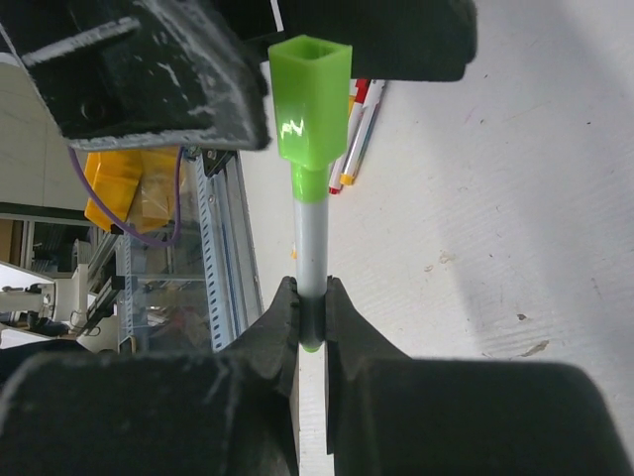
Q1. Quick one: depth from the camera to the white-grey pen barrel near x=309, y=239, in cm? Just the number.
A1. 10.4

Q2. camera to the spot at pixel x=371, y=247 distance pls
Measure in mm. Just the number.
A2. 276

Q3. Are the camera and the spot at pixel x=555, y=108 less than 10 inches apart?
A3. yes

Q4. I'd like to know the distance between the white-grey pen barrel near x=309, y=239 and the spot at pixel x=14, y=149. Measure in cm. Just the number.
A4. 295.5

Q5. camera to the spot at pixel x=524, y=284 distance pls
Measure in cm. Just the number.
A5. 19.5

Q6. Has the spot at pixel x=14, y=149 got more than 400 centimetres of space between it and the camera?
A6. no

